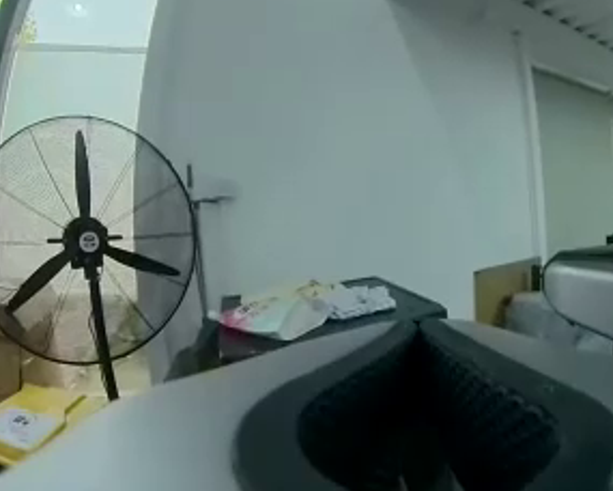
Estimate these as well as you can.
Input: Taking the spot at pixel column 151, row 207 as the closer one, how much farther is the spot at pixel column 482, row 138, in centimeters?
Output: 46 centimeters
Input: Taking the spot at pixel column 325, row 291 as the closer one, how much farther is the spot at pixel column 545, row 11, in centimeters?
Output: 50 centimeters
Input: Taking the spot at pixel column 401, row 20 as the closer one, how much farther is the spot at pixel column 517, row 313, in centimeters?
Output: 25 centimeters
